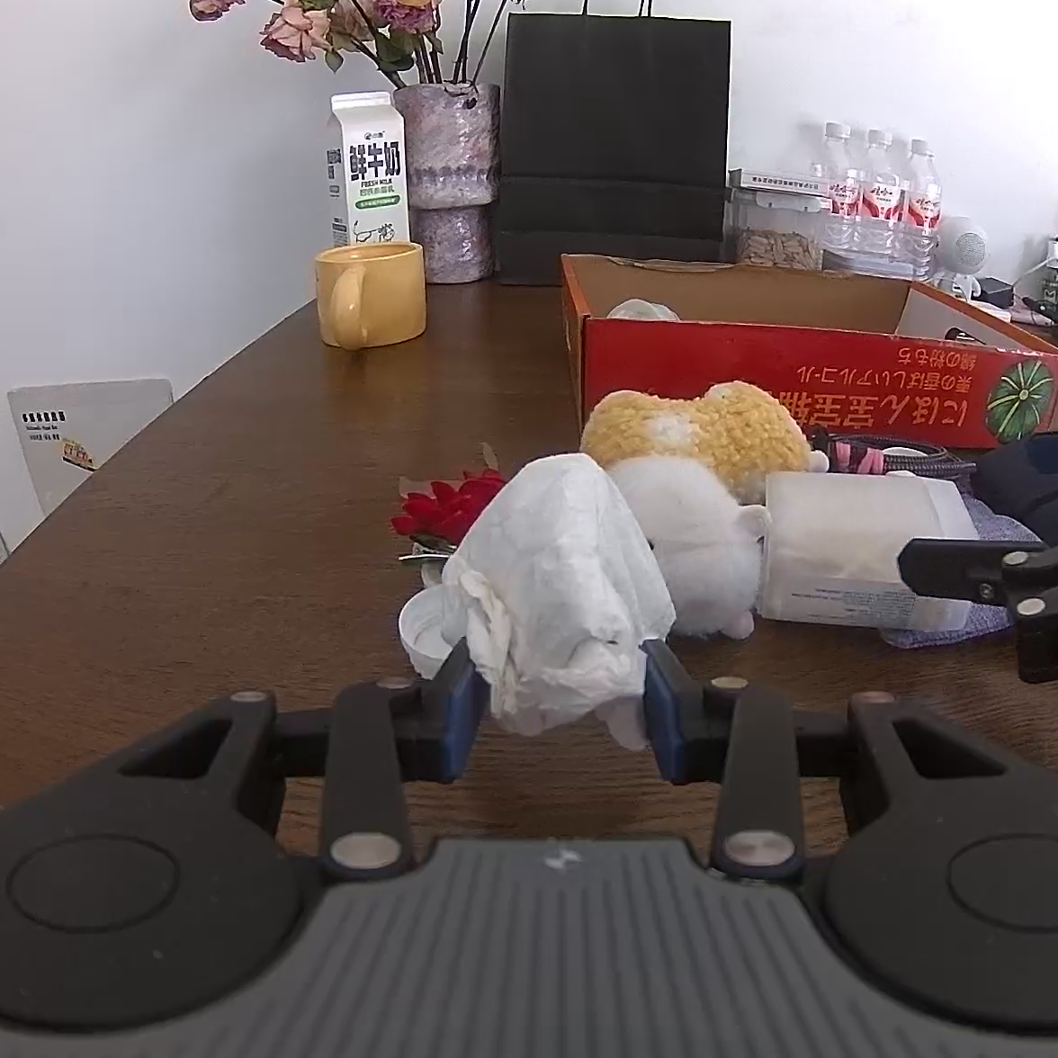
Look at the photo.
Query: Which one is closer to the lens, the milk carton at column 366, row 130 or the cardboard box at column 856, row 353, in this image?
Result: The cardboard box.
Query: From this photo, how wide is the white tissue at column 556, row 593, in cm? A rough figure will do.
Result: 5 cm.
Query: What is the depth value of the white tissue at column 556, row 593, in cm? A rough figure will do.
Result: 13 cm.
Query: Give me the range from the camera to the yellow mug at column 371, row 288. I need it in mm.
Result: 511 mm.
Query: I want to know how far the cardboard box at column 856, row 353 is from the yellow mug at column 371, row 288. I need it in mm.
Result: 370 mm.
